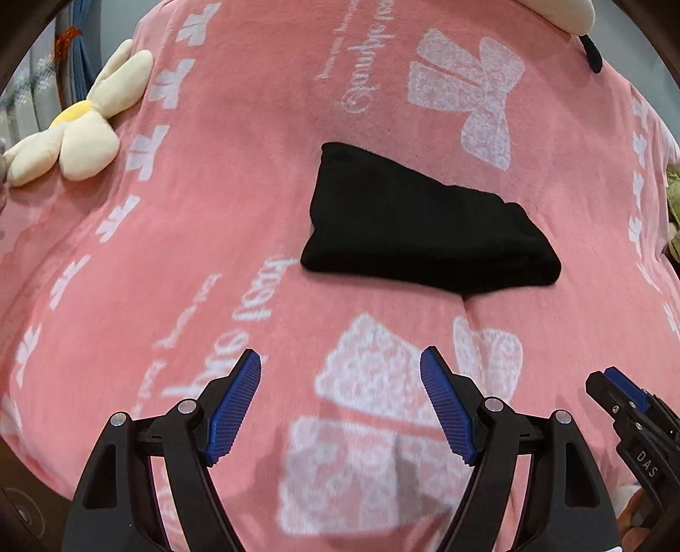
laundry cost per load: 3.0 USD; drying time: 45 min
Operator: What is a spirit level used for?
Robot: A spirit level is used to check whether a surface is perfectly horizontal or vertical.
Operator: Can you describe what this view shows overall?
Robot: A dark, folded piece of cloth lies on a pink cover printed with white bows and lettering. Gripper fingers with blue pads reach in from the bottom, and another similar device is partly visible at the right. A pale plush item sits near the upper left, by some curtains.
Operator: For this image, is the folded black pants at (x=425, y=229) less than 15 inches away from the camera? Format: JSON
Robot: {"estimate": true}
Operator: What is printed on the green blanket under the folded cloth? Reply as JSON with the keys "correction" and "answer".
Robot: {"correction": "The blanket is pink, not green.", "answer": "White bows and lettering"}
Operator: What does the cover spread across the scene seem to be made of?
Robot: Soft, fuzzy fabric
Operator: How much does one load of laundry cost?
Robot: One load of laundry costs 3.0 USD.
